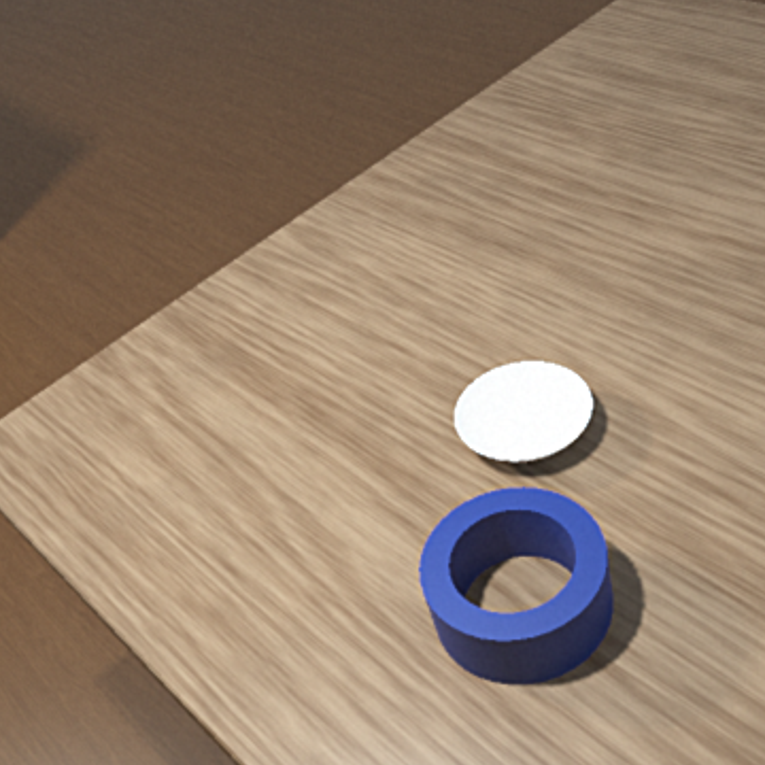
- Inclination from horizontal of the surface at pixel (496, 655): 90°
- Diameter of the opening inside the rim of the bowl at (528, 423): 9.4 centimetres
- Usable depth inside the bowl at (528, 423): 1.9 centimetres
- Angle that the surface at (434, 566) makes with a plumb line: 90°
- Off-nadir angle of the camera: 49°
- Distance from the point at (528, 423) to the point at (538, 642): 20.9 centimetres
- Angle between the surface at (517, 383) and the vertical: 45°
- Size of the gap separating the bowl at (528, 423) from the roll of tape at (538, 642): 4.5 centimetres
